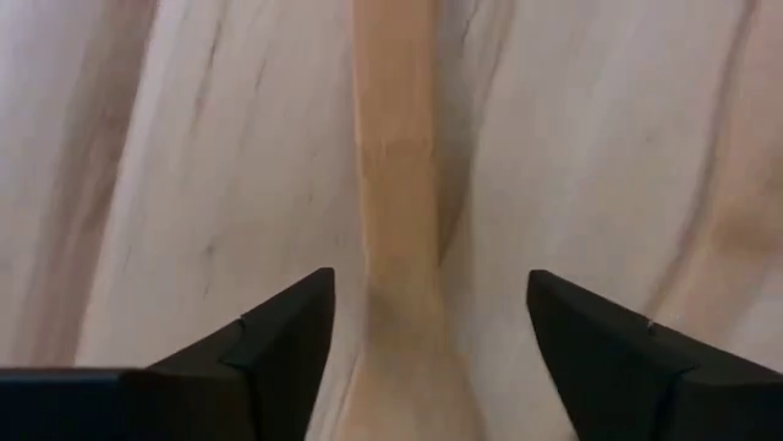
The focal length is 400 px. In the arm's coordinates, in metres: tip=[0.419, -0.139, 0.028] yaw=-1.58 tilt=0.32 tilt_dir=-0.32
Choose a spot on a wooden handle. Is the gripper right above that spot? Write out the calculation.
Wooden handle: pixel (398, 233)
Where the gripper would land: (422, 283)
Gap right in the picture ≈ -0.007 m
Gap up in the picture ≈ 0.016 m
Picture right, in the arm's axes = (cos(yaw), sin(yaw)) = (cos(-1.58), sin(-1.58)) = (-0.009, -1.000)
Picture up, in the arm's axes = (-sin(yaw), cos(yaw)) = (1.000, -0.009)
Move = gap right * picture right + gap up * picture up = -0.007 * (-0.009, -1.000) + 0.016 * (1.000, -0.009) = (0.016, 0.007) m
New position = tip + move = (0.419, -0.139) + (0.016, 0.007) = (0.435, -0.132) m
Distance to move = sqrt(0.016^2 + 0.007^2) = 0.017 m
Lined up (within 0.02 m)? 0.017 < 0.02, so yes
